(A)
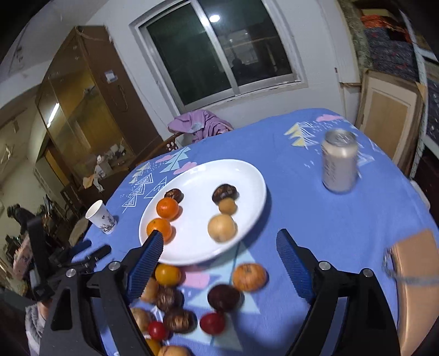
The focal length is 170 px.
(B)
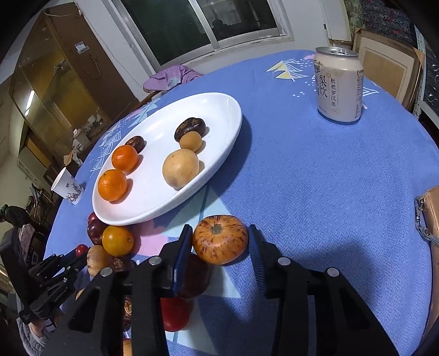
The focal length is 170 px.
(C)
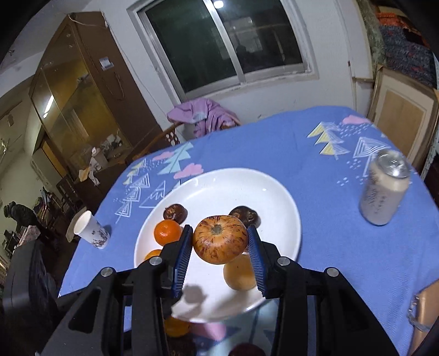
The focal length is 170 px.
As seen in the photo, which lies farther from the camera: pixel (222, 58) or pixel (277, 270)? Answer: pixel (222, 58)
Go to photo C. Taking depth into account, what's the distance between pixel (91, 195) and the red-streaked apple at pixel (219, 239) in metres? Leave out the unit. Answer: 1.783
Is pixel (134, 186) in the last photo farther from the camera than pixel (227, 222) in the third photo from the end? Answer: Yep.
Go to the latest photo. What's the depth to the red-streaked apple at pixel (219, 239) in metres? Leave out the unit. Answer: 0.109
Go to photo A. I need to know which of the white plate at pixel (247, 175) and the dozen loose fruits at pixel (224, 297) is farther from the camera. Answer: white plate
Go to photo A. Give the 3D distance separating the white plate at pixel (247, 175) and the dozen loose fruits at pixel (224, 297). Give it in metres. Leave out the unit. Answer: 0.228
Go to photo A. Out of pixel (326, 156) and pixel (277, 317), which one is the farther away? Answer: pixel (326, 156)
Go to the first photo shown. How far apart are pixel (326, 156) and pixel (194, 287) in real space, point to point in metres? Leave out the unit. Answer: 0.273
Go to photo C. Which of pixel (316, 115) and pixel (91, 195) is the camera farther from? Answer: pixel (91, 195)
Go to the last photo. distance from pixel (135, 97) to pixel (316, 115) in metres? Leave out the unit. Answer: 1.307
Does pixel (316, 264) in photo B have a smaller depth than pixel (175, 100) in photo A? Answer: Yep.
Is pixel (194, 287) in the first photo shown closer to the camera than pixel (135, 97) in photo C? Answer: Yep.
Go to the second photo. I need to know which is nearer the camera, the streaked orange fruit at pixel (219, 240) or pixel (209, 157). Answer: streaked orange fruit at pixel (219, 240)
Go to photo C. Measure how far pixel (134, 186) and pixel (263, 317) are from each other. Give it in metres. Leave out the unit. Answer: 0.493
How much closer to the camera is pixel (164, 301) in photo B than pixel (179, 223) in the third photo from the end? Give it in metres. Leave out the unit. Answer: 0.222
